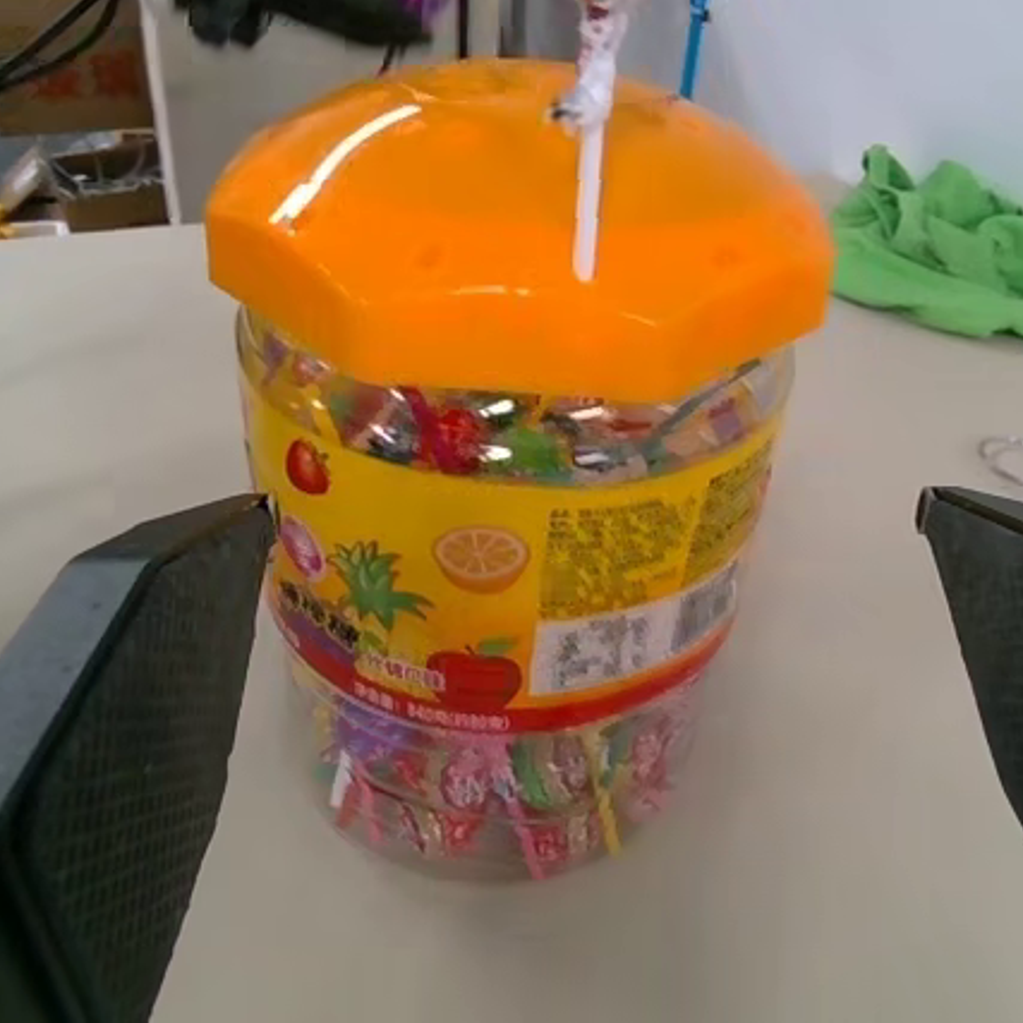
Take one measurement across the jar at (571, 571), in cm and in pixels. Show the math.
Physical span ≈ 22.1 cm
Endpoints: (489, 64), (616, 849)
Apparent span = sqrt((616 - 489)^2 + (849 - 64)^2) = 795 px
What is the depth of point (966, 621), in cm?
9.4
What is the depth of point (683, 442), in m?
0.198
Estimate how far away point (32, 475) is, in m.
0.435
